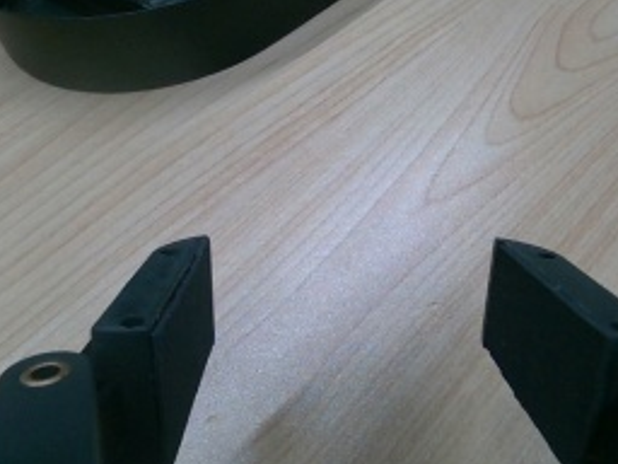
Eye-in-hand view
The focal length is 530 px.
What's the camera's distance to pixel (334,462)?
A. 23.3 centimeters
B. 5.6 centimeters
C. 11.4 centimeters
C

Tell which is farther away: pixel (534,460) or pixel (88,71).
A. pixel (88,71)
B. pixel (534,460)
A

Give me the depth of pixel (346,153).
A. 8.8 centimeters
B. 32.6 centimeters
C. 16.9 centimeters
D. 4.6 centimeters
C

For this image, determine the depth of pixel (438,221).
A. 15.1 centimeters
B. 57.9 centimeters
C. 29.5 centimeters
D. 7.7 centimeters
A

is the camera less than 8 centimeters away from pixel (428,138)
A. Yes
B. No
B

